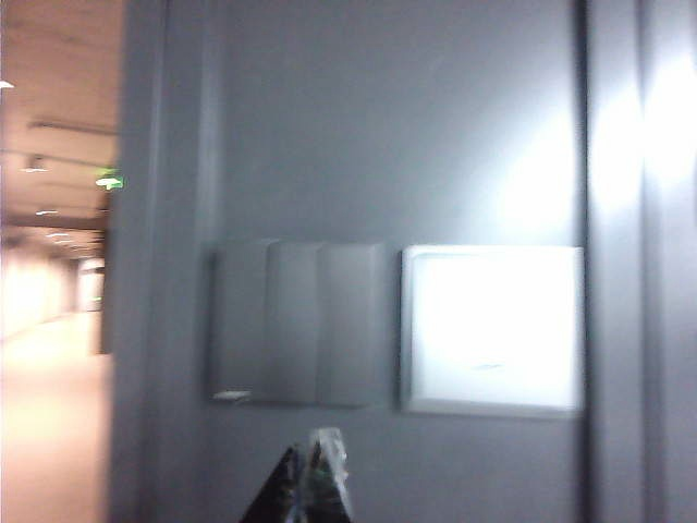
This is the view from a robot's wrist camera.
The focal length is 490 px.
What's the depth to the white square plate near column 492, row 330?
31.0 cm.
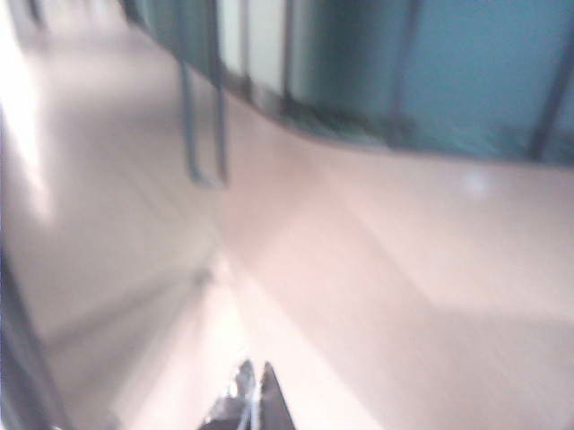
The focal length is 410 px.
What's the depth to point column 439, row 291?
161.1 cm.
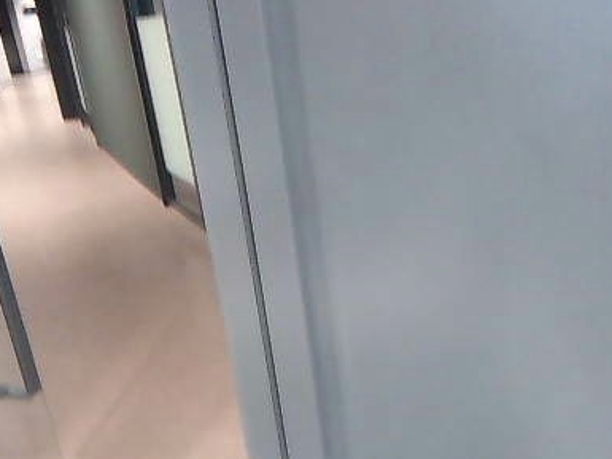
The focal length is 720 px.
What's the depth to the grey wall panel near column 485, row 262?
39.5 cm.
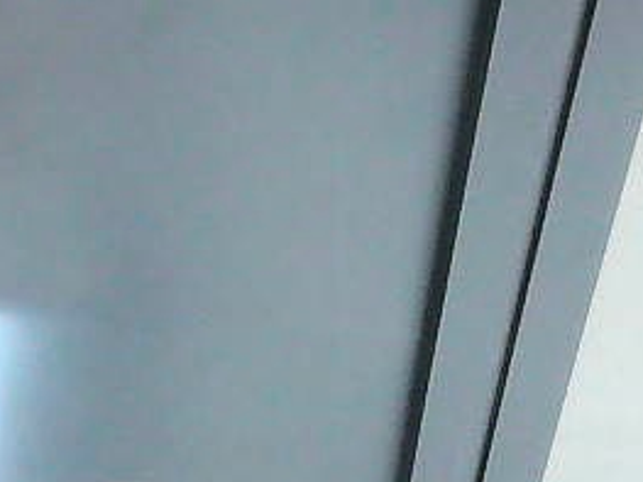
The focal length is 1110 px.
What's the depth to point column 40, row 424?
46.9 cm.
